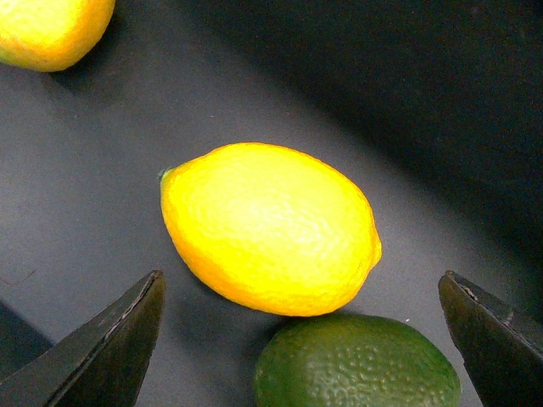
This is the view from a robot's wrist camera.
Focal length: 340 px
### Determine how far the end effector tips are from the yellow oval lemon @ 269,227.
24 mm

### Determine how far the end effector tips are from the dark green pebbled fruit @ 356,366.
46 mm

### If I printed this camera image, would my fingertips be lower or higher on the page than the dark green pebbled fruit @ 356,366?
higher

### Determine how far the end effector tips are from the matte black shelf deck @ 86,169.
133 mm

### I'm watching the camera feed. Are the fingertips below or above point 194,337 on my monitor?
above

